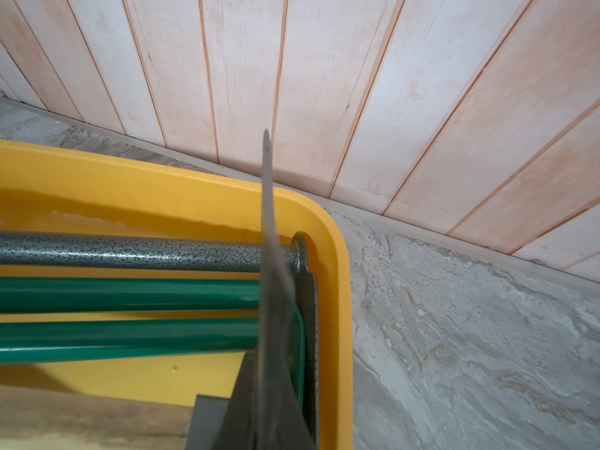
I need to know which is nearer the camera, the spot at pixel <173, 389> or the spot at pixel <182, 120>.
the spot at pixel <173, 389>

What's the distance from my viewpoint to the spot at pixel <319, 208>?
~187 millimetres

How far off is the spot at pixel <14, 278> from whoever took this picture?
~131 millimetres

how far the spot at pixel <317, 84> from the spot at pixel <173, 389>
~258 millimetres

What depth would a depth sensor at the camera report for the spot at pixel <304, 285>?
~170 millimetres

